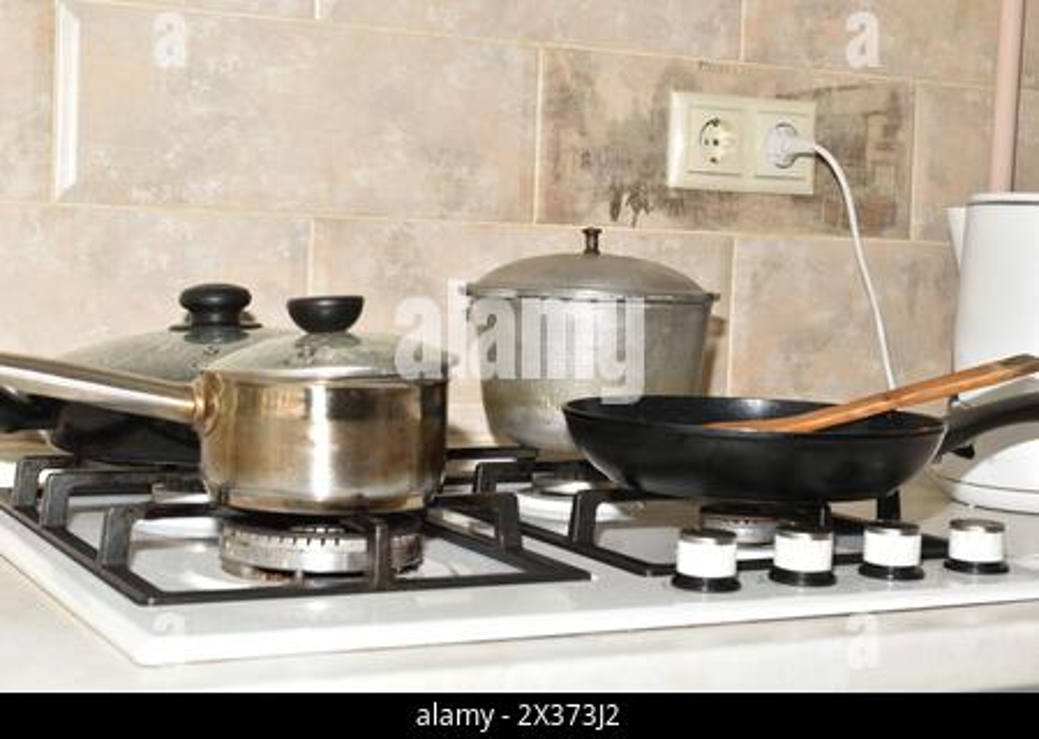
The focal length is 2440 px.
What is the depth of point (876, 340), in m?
2.415
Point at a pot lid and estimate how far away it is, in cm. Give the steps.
Position in the image: (589, 278)
Edge pixels: (467, 285), (716, 296)
Apparent span = sqrt((716 - 467)^2 + (296 - 285)^2) = 249 px
True span: about 20.3 cm
Depth = focal length * true span / apparent span = 2440 * 20.3 / 249 = 198.9 cm
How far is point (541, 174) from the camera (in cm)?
222.9
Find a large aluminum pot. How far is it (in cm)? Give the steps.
Position in the image: (582, 338)
Edge pixels: (481, 366), (716, 299)
Apparent span = sqrt((716 - 481)^2 + (366 - 299)^2) = 244 px
True span: about 19.9 cm
Depth = focal length * true span / apparent span = 2440 * 19.9 / 244 = 199.0 cm
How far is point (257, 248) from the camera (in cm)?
212.6
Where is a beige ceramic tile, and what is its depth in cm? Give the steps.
Position in the image: (476, 255)
Edge pixels: (315, 269), (726, 282)
Apparent span = sqrt((726 - 315)^2 + (282 - 269)^2) = 411 px
True span: about 36.8 cm
Depth = focal length * true span / apparent span = 2440 * 36.8 / 411 = 218.5 cm
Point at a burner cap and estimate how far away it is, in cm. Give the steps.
Position in the image: (310, 548)
Edge pixels: (220, 550), (421, 546)
Apparent span = sqrt((421 - 220)^2 + (550 - 546)^2) = 201 px
True span: about 13.5 cm
Depth = focal length * true span / apparent span = 2440 * 13.5 / 201 = 163.9 cm
